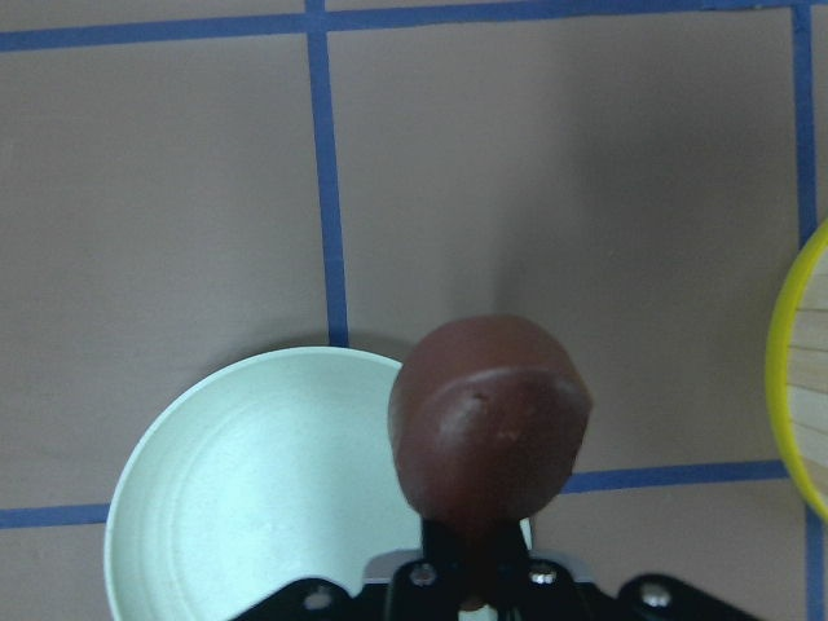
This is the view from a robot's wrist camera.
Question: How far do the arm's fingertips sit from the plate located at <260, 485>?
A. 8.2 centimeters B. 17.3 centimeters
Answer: B. 17.3 centimeters

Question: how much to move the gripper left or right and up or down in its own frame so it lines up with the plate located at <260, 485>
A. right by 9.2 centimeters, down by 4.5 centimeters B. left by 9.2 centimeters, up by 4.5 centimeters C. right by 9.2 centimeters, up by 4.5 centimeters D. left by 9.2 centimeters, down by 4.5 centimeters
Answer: D. left by 9.2 centimeters, down by 4.5 centimeters

